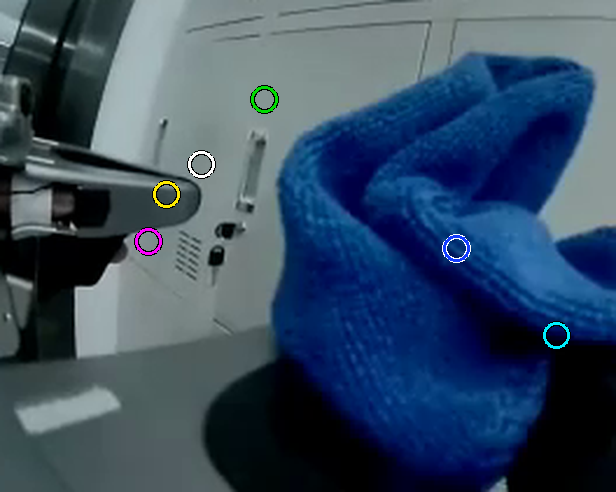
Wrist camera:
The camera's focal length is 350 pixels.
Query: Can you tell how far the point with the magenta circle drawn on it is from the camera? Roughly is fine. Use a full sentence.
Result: The scene depth at the point with the magenta circle drawn on it is 71 centimetres.
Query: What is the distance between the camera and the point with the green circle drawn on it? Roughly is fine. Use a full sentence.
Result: The estimated depth of the point with the green circle drawn on it from the camera is 48 centimetres.
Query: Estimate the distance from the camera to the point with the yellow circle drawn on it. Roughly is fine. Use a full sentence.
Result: From the viewpoint of this photo, the point with the yellow circle drawn on it is 22 centimetres away.
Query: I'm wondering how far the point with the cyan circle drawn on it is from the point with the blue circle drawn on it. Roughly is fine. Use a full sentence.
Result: Straight-line distance, the point with the blue circle drawn on it to the point with the cyan circle drawn on it: 2 centimetres.
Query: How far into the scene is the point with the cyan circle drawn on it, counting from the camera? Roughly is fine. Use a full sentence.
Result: In this image, the depth of the point with the cyan circle drawn on it is roughly 5 centimetres.
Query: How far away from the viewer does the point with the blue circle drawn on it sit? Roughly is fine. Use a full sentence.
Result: The distance from the camera to the point with the blue circle drawn on it is 5 centimetres.
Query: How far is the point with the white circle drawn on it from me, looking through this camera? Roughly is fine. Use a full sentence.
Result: The point with the white circle drawn on it is at a depth of 58 centimetres.
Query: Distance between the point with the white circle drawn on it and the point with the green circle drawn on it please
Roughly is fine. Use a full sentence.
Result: Between the point with the white circle drawn on it and the point with the green circle drawn on it, the distance is 16 centimetres.
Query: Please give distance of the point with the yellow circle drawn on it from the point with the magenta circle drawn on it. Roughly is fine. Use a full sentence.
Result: Between the point with the yellow circle drawn on it and the point with the magenta circle drawn on it, the distance is 53 centimetres.
